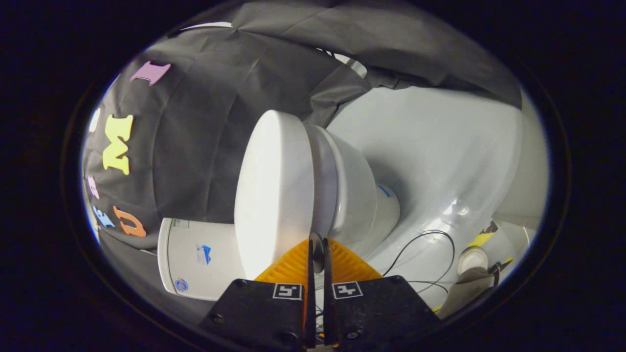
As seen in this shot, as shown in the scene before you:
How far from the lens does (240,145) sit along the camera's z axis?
2.740 ft

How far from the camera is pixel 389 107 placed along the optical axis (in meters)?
0.571

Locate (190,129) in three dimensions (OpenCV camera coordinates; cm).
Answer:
(-67.8, -29.8, 58.5)

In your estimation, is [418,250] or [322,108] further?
[322,108]

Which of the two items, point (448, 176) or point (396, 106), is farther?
point (396, 106)

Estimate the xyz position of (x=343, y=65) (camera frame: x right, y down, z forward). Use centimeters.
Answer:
(15.2, -75.7, 67.5)

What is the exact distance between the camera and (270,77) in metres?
0.639

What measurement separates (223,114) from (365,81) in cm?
80.9

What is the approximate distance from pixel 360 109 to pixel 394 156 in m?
0.363

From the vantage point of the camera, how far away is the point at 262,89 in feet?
2.233

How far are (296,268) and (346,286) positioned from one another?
0.144ft

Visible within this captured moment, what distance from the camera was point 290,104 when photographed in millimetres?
816

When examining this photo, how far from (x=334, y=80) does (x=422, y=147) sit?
2.156 ft

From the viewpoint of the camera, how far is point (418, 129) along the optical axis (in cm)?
45.3

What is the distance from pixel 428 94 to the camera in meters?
0.416

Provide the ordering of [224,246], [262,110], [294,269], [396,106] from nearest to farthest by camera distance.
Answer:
1. [294,269]
2. [224,246]
3. [396,106]
4. [262,110]

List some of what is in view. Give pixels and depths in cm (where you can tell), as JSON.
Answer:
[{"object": "toilet lid", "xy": [274, 190]}, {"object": "thin dark cable", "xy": [452, 242]}, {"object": "boxy white tank", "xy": [199, 259], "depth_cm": 30.4}]

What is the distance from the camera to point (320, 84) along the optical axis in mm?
761
